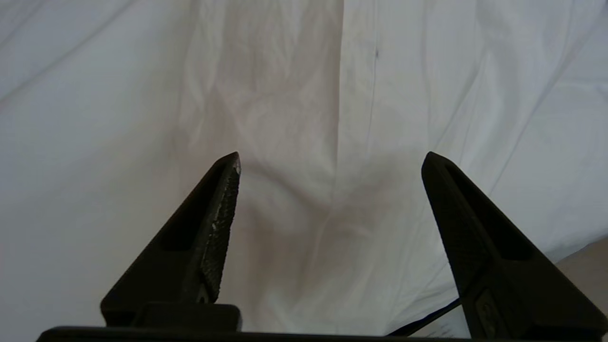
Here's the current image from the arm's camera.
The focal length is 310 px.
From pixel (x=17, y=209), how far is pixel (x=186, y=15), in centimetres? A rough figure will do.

16 cm

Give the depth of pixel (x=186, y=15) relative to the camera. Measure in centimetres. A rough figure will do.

22 cm

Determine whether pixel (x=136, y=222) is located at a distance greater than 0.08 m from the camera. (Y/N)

Y

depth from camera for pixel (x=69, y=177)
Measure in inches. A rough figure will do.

8 in

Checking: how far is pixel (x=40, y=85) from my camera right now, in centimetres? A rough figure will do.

20 cm

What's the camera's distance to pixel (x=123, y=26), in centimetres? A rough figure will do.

22 cm

